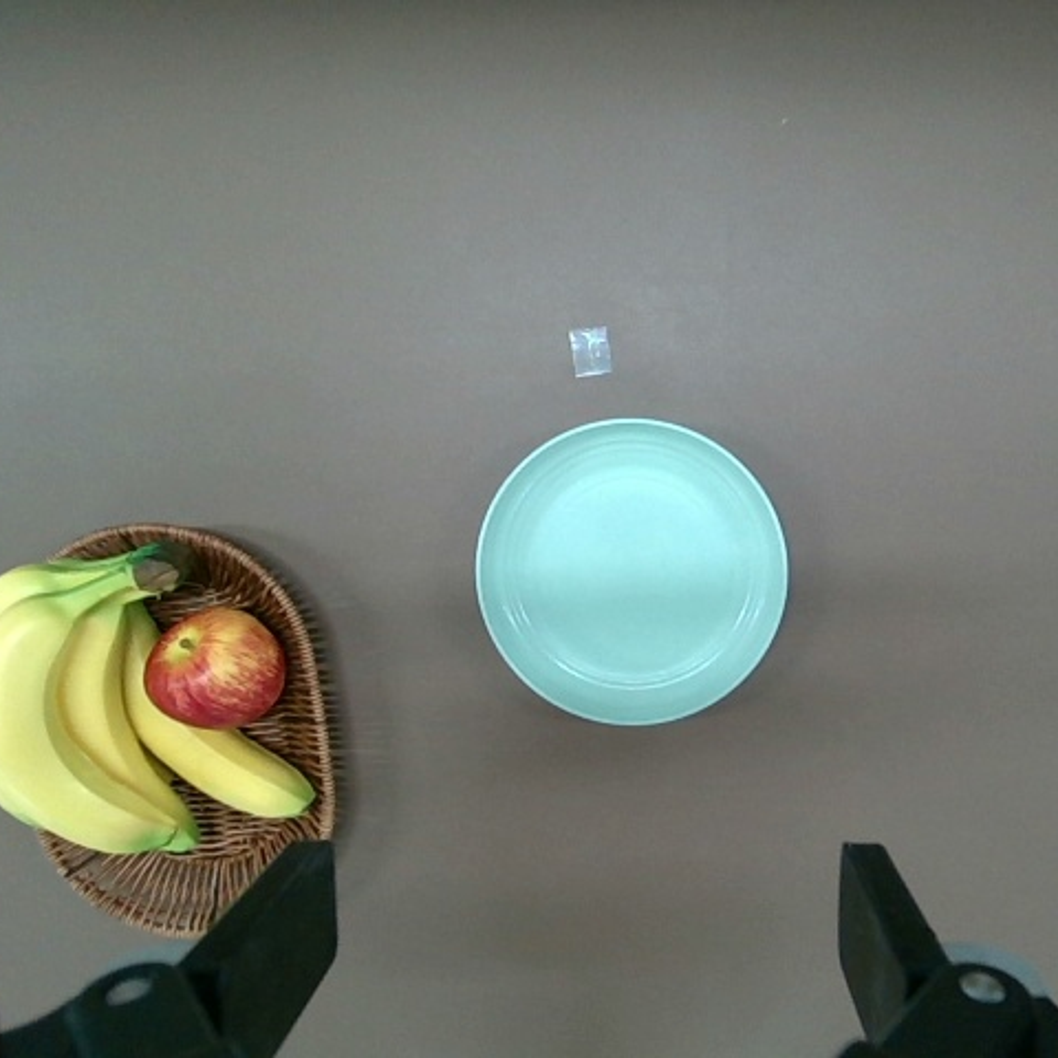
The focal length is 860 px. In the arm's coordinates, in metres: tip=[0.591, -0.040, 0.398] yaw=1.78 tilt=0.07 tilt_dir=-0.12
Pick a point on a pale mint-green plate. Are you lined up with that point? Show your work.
Pale mint-green plate: at (629, 556)
Going straight down, the gripper lands at: (642, 540)
Offset right in the image ≈ -0.009 m
Offset up in the image ≈ -0.011 m
Image right, in the arm's axes = (cos(yaw), sin(yaw)) = (cos(1.78), sin(1.78)) = (-0.208, 0.978)
Image up, in the arm's axes = (-sin(yaw), cos(yaw)) = (-0.978, -0.208)
Move = offset right × image right + offset up × image up = -0.009 × (-0.208, 0.978) + (-0.011) × (-0.978, -0.208) = (0.013, -0.007) m
New position = tip + move = (0.591, -0.040) + (0.013, -0.007) = (0.604, -0.047) m
Distance to move = √(0.013² + (-0.007)²) = 0.015 m
Lined up (within 0.02 m)? 0.015 < 0.02, so yes
